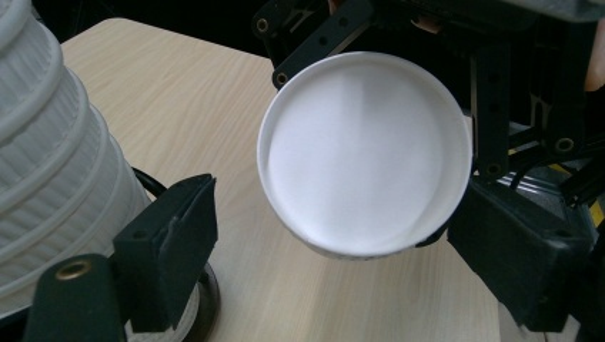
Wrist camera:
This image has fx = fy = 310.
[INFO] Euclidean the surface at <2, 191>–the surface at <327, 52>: 10.6 centimeters.
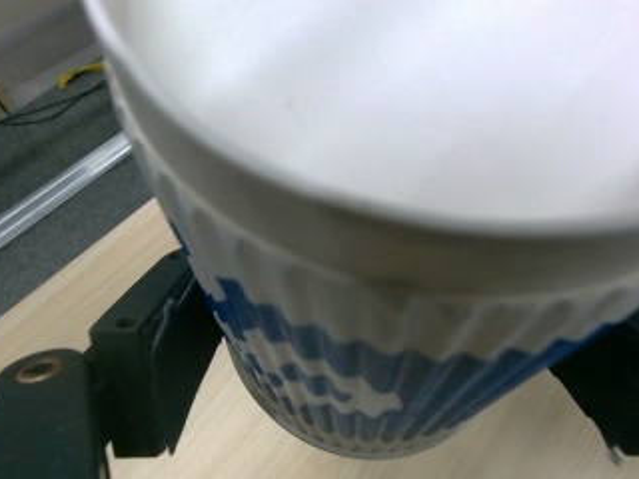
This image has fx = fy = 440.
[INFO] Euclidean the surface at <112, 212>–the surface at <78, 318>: 90.9 centimeters.
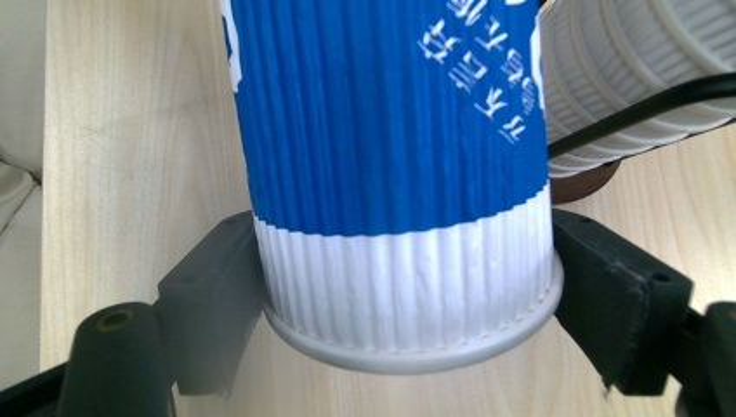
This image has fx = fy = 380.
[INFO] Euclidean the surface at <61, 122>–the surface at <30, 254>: 12.1 centimeters.
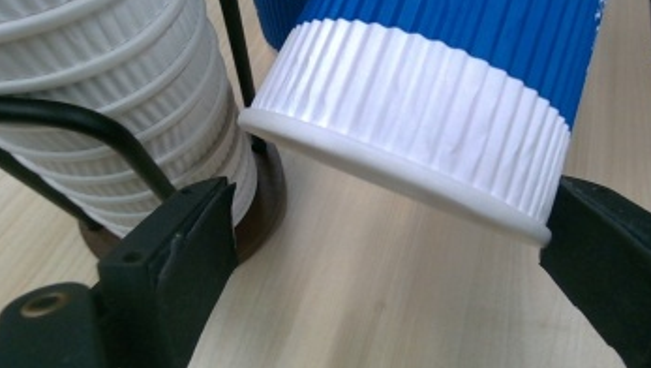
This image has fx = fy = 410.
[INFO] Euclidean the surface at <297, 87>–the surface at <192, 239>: 3.4 centimeters.
